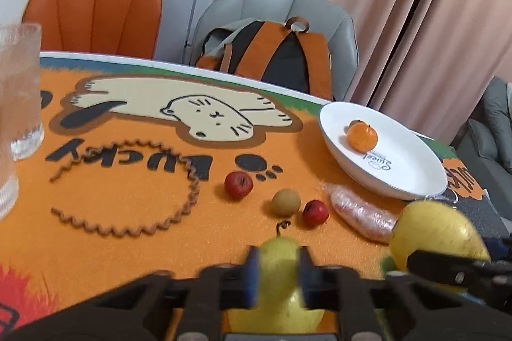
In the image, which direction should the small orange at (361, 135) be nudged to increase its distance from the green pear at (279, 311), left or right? right
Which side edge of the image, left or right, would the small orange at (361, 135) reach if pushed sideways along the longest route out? left
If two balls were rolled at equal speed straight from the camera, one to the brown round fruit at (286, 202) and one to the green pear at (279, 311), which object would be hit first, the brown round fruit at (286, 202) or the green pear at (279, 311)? the green pear
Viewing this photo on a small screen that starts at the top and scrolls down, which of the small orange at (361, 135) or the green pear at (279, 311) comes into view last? the green pear
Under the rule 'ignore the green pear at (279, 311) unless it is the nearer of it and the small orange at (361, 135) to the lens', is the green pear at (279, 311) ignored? no
